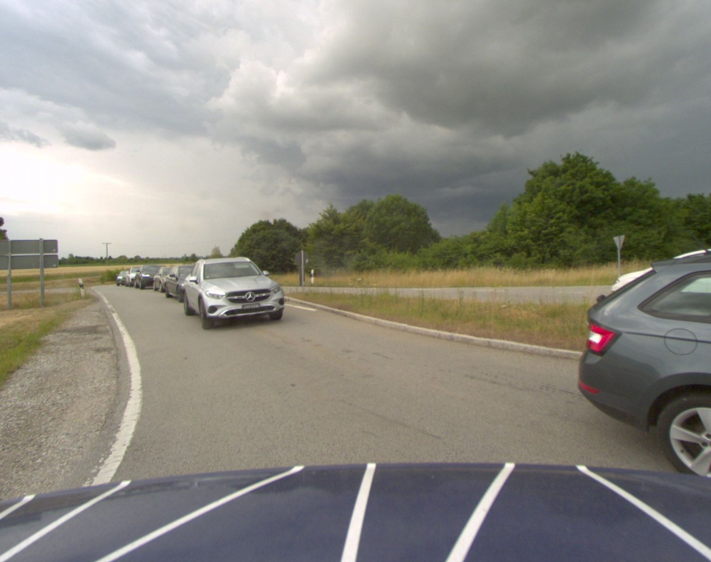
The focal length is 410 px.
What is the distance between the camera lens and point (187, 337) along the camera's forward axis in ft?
31.0

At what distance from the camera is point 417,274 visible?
28.0 metres

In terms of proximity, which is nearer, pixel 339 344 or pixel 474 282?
pixel 339 344

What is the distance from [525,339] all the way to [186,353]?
5999 mm

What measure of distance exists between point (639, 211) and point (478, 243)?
40.4 feet

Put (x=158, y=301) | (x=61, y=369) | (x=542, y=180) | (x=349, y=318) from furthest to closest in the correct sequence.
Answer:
(x=542, y=180)
(x=158, y=301)
(x=349, y=318)
(x=61, y=369)

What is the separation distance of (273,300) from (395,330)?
3.15 meters

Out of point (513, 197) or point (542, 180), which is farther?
point (513, 197)

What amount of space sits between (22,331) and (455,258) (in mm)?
27102

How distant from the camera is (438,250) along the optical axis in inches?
1314

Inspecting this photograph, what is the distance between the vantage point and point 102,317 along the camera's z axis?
14210mm

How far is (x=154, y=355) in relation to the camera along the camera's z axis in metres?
7.85

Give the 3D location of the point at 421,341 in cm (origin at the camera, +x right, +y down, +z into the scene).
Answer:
(123, 108, 746)

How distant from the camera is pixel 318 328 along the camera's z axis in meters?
9.60

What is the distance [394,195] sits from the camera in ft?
132

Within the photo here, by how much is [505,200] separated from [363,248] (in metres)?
12.4

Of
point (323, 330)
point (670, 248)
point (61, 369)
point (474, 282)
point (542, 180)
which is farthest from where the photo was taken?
point (542, 180)

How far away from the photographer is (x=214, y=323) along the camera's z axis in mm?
9210

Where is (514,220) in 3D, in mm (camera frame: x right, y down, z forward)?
(12631, -4769, 31533)

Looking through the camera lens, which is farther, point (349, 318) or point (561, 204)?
point (561, 204)

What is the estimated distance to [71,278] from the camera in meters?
55.8

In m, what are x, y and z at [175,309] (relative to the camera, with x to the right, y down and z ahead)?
(-6.39, 0.99, 14.98)

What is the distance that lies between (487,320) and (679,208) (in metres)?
37.5
